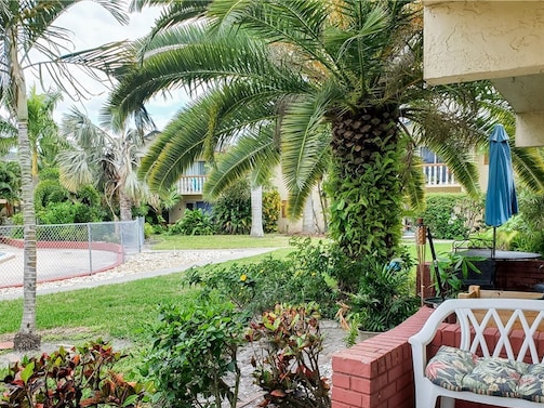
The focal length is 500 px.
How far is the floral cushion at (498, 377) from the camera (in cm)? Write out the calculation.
Endpoints: (462, 378), (517, 388)
Physical size ≈ 30.9 cm
Size in pixels = √((517 - 462)² + (388 - 378)²) = 56 px
Distance from the camera = focal length × physical size / size in pixels = 500 × 30.9 / 56 = 275.9 cm
